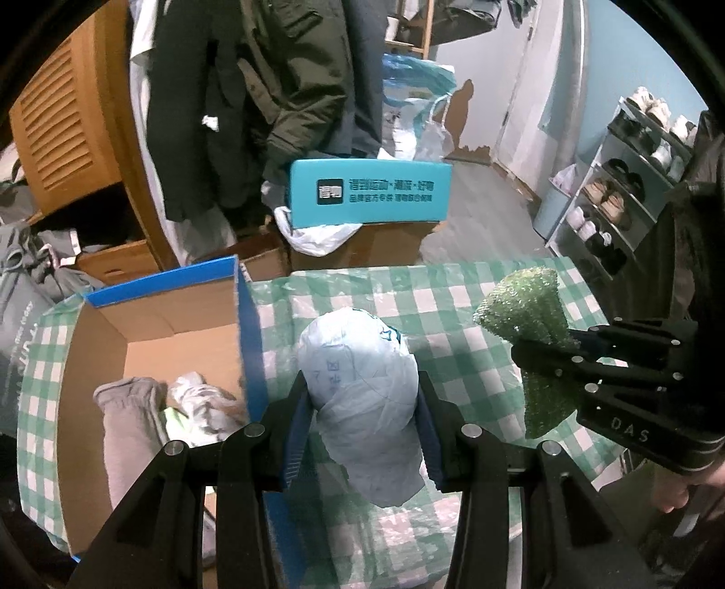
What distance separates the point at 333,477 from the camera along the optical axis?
0.234 m

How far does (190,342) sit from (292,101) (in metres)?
0.444

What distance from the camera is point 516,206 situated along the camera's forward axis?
1343 mm

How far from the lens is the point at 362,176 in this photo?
49.3 cm

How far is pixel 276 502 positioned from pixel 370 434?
0.146 meters

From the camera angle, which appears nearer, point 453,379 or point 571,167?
point 453,379

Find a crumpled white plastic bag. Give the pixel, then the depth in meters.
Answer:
(362,399), 0.094 meters

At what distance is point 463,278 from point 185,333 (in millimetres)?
414

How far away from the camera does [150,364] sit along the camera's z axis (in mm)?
287

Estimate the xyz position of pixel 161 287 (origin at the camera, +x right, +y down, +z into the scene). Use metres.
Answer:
(-0.219, -0.020, 0.248)

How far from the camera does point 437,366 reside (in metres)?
0.340

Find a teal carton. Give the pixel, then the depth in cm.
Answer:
[369, 193], 51.8 cm

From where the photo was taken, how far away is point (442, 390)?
1.055 ft

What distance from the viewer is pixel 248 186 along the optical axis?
1.682ft

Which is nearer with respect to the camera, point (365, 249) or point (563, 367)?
point (563, 367)

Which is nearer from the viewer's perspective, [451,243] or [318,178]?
[318,178]

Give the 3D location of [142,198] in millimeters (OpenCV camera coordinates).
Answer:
(-590, -290, 537)

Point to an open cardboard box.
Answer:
(247,326)

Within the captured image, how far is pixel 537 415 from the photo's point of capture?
143mm

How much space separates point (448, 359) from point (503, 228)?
1.110 m
